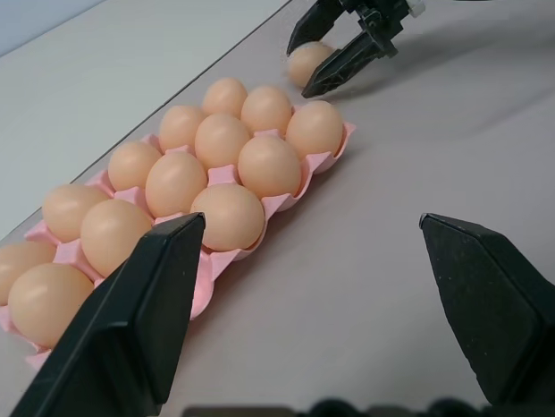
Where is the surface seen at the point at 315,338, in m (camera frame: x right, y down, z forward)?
(0.018, 0.062, 0.167)

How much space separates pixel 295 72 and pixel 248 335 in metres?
0.222

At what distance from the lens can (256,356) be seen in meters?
0.166

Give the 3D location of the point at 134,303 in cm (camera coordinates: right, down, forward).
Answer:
(-2.5, 1.7, 6.2)

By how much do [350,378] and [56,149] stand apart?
30.8cm

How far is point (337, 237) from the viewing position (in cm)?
20.3

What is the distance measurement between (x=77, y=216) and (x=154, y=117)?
0.480 feet

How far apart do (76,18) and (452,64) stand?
1.935 feet

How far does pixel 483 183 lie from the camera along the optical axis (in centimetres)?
20.8

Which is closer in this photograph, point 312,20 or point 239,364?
point 239,364

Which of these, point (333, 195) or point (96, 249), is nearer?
point (96, 249)

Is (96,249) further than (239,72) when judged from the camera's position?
No

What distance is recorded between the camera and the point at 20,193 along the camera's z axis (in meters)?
0.283

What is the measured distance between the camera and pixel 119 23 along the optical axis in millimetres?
520

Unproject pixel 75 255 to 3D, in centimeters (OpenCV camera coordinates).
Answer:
(-11.1, 2.6, 19.4)

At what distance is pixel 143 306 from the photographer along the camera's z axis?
63 mm

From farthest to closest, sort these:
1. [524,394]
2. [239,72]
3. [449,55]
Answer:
1. [239,72]
2. [449,55]
3. [524,394]

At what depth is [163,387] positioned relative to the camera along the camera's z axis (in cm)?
7.2

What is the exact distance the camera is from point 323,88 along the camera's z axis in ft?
0.963

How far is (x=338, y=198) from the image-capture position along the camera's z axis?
0.223 metres

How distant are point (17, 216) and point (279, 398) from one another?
242 mm

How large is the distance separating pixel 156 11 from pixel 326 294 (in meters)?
0.528

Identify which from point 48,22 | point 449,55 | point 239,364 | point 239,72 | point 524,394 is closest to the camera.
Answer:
point 524,394
